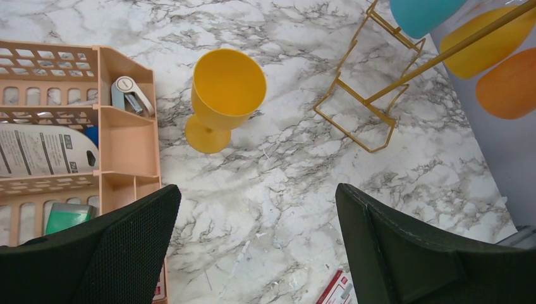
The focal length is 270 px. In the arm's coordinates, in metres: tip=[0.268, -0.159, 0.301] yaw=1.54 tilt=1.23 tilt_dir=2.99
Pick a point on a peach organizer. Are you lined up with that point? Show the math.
Peach organizer: pixel (45, 69)
Spot straight below the gripper: (197, 229)
Error right in the picture: about -0.219 m
Error up in the picture: about 0.197 m
Picture right, in the arm's axes = (cos(yaw), sin(yaw)) = (cos(1.54), sin(1.54)) = (0.031, 1.000)
Picture up, in the arm's axes = (-sin(yaw), cos(yaw)) = (-1.000, 0.031)
Move = error right * picture right + error up * picture up = -0.219 * (0.031, 1.000) + 0.197 * (-1.000, 0.031) = (-0.204, -0.213) m
Target = tip + move = (0.268, -0.159) + (-0.204, -0.213) = (0.064, -0.372) m
Distance to move = sqrt((-0.204)^2 + (-0.213)^2) = 0.295 m
Lined up (within 0.02 m)? 0.295 >= 0.02, so no
